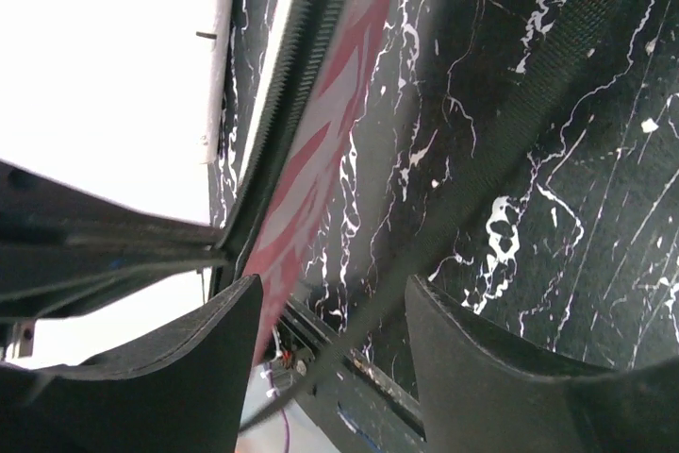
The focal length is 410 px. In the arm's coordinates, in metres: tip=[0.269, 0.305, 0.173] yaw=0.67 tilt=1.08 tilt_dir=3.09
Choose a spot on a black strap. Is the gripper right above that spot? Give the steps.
Black strap: pixel (482, 172)
Spot straight below the gripper: (554, 227)
Error right in the image ~ -0.052 m
Error up in the image ~ 0.028 m
Image right, in the arm's axes = (cos(yaw), sin(yaw)) = (cos(0.67), sin(0.67)) = (0.784, 0.621)
Image up, in the arm's axes = (-sin(yaw), cos(yaw)) = (-0.621, 0.784)
Move = error right * image right + error up * image up = -0.052 * (0.784, 0.621) + 0.028 * (-0.621, 0.784) = (-0.058, -0.010) m
New position = tip + move = (0.269, 0.305) + (-0.058, -0.010) = (0.211, 0.295) m
Length of the move = sqrt((-0.058)**2 + (-0.010)**2) = 0.059 m
Lined up (within 0.02 m)? 0.059 >= 0.02, so no
